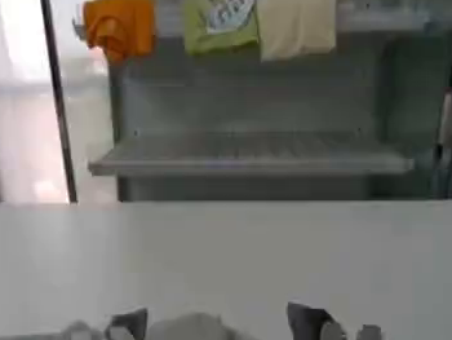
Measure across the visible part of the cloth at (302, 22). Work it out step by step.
Real span ≈ 18.5 cm
Edges: (259, 27), (335, 20)
Apparent span = √((335 - 259)² + (27 - 20)²) = 76 px
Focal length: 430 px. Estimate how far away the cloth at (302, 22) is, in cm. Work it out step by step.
Distance = focal length × real span / apparent span = 430 × 18.5 / 76 = 104.7 cm
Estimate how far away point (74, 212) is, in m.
0.649
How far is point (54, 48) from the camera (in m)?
1.023
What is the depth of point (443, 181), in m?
1.051
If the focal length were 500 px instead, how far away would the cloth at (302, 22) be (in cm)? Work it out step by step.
Distance = focal length × real span / apparent span = 500 × 18.5 / 76 = 121.7 cm
